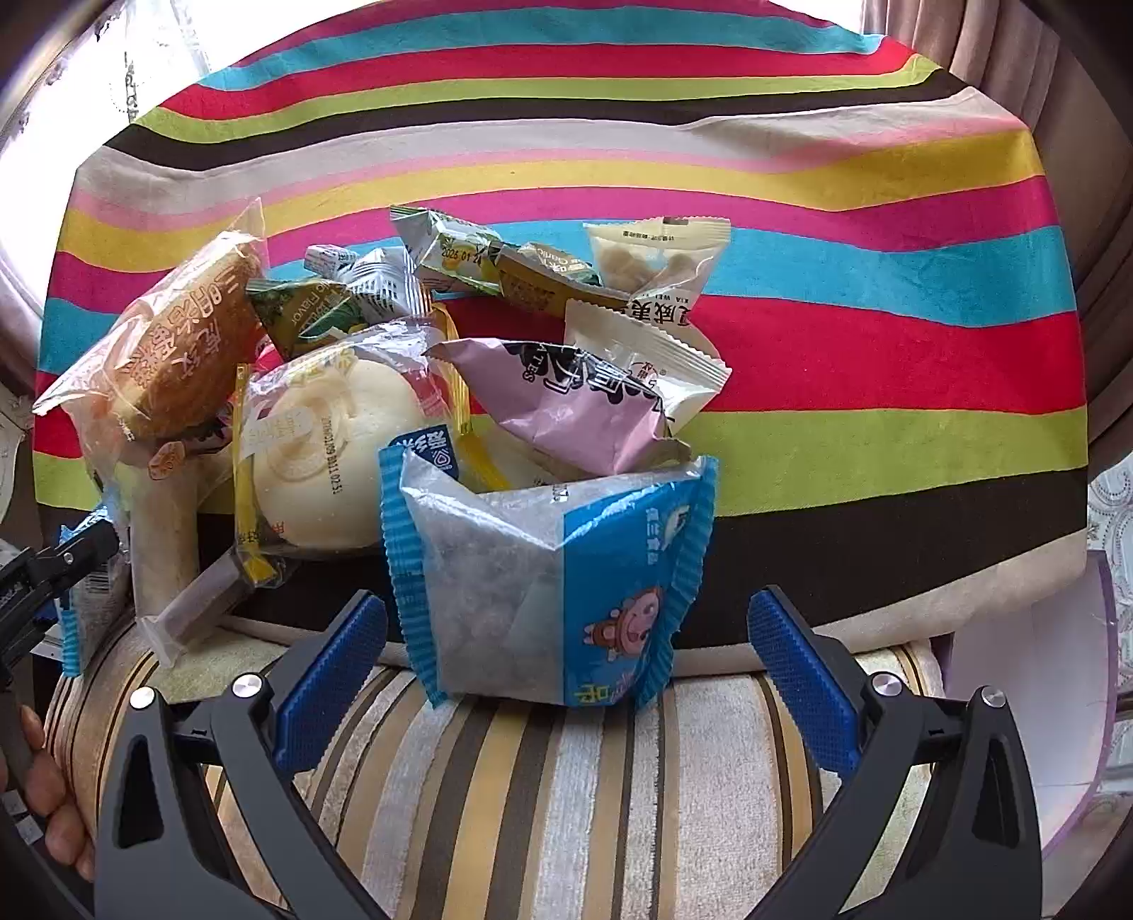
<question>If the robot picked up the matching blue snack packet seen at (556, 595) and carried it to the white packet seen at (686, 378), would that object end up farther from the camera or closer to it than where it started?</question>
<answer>Farther.</answer>
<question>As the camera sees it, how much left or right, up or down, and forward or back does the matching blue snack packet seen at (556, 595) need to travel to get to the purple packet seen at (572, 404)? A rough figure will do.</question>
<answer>Right 0 inches; up 2 inches; forward 1 inch.</answer>
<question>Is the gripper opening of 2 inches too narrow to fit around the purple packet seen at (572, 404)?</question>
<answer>No.</answer>
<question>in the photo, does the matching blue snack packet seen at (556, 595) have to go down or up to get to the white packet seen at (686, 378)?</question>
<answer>Up.</answer>
